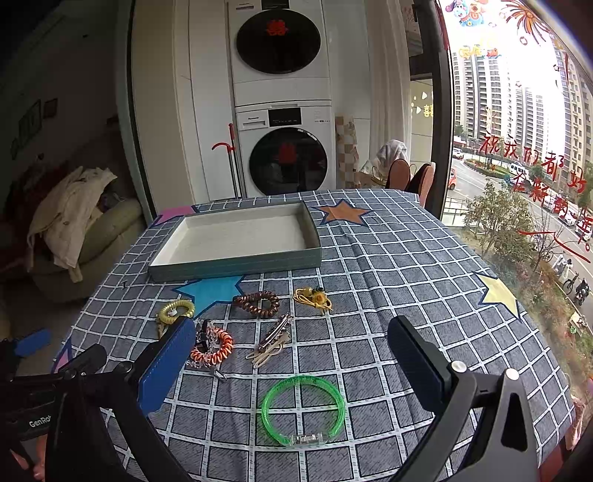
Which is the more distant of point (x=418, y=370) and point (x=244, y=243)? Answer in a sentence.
For point (x=418, y=370) versus point (x=244, y=243), the deeper object is point (x=244, y=243).

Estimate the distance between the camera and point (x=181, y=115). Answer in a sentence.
The distance between the camera and point (x=181, y=115) comes out to 937 mm.

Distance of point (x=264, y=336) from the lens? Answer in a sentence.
Measured from the camera, point (x=264, y=336) is 257 mm away.

